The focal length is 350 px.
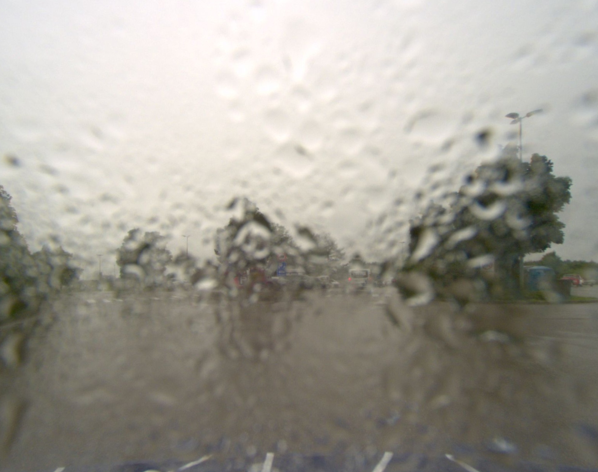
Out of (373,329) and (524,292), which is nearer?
(373,329)

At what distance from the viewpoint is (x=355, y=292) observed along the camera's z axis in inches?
1211

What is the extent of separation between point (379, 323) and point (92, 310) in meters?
13.3

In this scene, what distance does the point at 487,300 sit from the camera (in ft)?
55.0

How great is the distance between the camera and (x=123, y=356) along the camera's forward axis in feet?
22.4

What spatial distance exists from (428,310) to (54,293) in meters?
22.3

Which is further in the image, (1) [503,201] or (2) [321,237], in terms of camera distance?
(2) [321,237]

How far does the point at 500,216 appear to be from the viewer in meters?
17.2

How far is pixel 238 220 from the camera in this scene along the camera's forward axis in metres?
23.3

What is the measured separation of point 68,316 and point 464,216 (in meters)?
19.9

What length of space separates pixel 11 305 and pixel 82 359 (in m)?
9.60

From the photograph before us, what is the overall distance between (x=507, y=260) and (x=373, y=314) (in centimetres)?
818

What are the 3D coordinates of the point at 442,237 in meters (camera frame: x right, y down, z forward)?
(10.85, 0.28, 27.91)

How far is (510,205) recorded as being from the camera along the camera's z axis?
16754 mm

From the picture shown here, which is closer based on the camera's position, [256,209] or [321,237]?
[256,209]

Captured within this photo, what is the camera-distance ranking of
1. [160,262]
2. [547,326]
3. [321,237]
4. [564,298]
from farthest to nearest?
[321,237]
[160,262]
[564,298]
[547,326]

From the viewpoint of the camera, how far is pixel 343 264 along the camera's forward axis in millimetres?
78979

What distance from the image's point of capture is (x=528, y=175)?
17144 mm

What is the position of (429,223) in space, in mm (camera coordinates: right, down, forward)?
(10311, -786, 29332)

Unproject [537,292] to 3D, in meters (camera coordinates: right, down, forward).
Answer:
(13.16, 3.27, 20.36)

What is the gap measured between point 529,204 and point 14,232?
1096 inches

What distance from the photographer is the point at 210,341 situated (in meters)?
8.53

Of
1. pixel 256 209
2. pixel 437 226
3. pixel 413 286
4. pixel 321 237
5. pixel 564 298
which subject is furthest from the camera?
pixel 321 237
